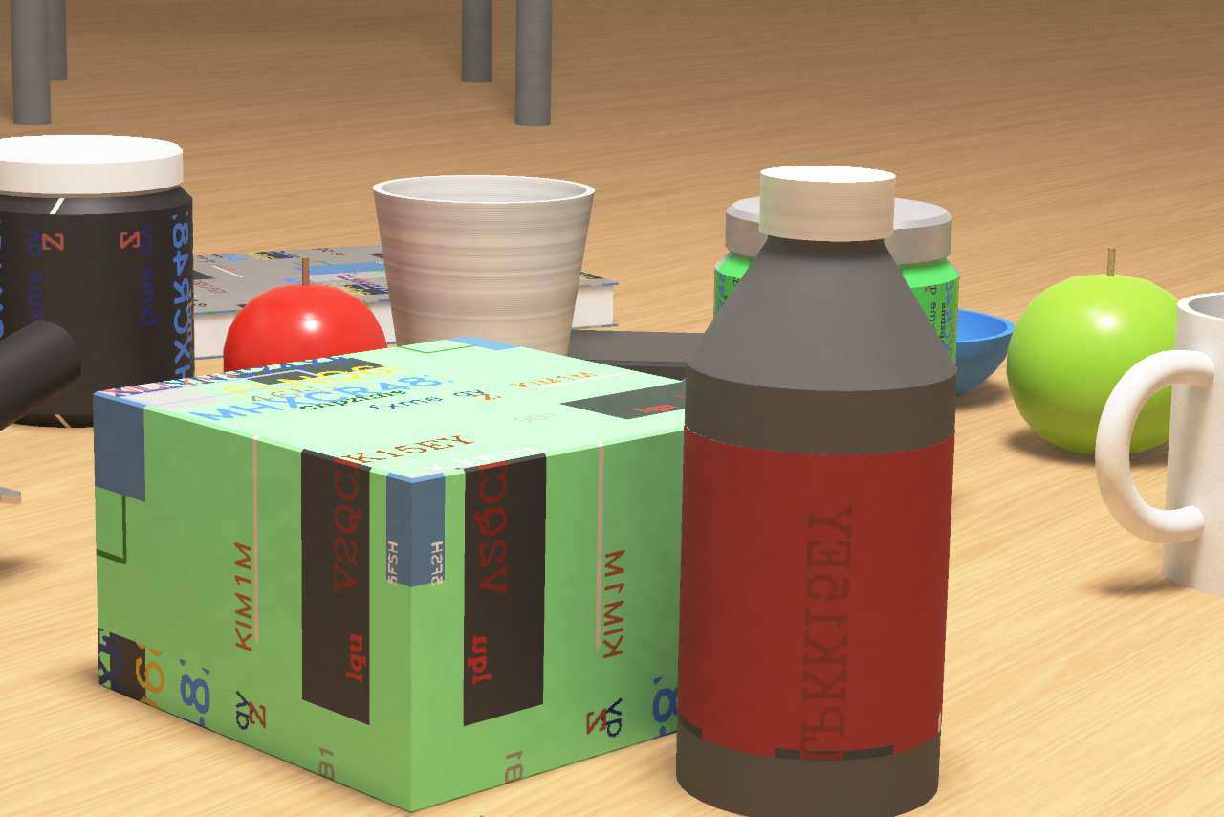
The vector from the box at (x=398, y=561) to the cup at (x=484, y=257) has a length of 406 mm.
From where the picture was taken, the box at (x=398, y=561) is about 588 mm away.
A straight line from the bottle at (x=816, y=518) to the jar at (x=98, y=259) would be 454 mm long.
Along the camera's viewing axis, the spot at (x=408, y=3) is 3613 mm out.
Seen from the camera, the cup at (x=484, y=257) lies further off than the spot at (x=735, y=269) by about 144 mm.
